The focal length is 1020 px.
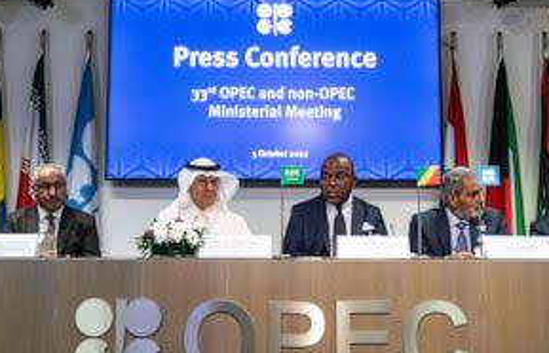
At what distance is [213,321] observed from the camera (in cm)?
335

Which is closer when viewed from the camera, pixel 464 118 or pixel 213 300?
pixel 213 300

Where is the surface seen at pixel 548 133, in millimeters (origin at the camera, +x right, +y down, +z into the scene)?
(1792, -280, 6694)

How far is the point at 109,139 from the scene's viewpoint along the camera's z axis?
6627mm

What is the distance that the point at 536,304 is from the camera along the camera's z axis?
335 centimetres

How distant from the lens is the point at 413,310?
3361mm

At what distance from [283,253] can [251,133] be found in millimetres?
1658

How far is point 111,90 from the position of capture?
6652 millimetres

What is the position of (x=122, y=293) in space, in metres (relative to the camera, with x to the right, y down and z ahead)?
(-0.50, 0.38, 3.37)

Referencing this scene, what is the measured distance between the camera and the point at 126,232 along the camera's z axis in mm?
6719

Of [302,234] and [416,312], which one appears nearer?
[416,312]

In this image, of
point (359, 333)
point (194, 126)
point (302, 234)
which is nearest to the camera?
point (359, 333)

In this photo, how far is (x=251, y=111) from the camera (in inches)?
262

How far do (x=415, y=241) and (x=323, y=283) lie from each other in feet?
6.15

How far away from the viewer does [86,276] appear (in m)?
3.38

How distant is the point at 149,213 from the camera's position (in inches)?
265

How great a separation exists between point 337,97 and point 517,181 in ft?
4.21

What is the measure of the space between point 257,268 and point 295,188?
333 cm

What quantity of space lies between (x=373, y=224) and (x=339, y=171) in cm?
37

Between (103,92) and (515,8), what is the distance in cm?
284

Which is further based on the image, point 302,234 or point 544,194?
point 544,194

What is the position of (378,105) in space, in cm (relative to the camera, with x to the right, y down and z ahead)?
(68, -46, 663)

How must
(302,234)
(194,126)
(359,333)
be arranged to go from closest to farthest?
(359,333) < (302,234) < (194,126)
